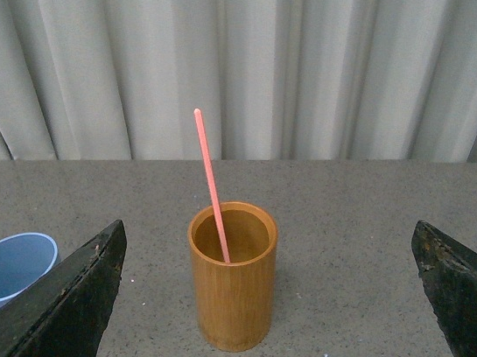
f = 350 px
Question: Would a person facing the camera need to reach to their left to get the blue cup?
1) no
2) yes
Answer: 1) no

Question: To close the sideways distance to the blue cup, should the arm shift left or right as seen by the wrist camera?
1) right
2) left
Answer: 2) left

